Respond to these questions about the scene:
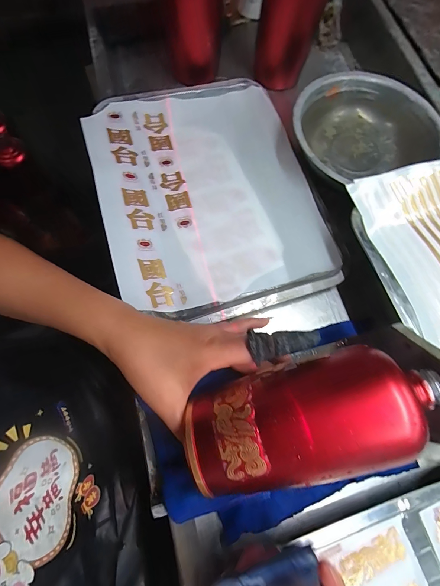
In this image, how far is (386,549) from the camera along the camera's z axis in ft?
0.86

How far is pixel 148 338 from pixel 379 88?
457 mm

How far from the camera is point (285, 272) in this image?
348mm

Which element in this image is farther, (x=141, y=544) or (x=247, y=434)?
(x=141, y=544)

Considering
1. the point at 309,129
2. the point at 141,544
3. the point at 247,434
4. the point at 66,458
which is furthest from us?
the point at 309,129

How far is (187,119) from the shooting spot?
0.40m

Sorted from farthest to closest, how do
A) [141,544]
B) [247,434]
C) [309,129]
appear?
[309,129]
[141,544]
[247,434]

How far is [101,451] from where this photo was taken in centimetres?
30.3

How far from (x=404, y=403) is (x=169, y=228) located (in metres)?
0.30

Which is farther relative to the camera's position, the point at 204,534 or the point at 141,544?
the point at 141,544

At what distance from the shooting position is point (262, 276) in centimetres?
34.1

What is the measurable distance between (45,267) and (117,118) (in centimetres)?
25.2

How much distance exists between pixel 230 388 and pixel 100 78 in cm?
54.7

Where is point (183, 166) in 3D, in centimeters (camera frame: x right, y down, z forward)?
(-5.1, -17.4, 38.4)

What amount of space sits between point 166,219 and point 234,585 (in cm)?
34.8

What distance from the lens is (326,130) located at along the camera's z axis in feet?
1.33

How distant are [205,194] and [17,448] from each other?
12.92 inches

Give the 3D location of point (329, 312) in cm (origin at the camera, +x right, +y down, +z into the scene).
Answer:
(13.2, 2.3, 33.5)

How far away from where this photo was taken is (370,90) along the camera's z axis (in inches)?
15.40

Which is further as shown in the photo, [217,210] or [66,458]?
[217,210]

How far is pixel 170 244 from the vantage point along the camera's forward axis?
346 millimetres

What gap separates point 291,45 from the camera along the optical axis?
1.306ft

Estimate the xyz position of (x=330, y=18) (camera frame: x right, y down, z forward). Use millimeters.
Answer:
(190, -471, 477)
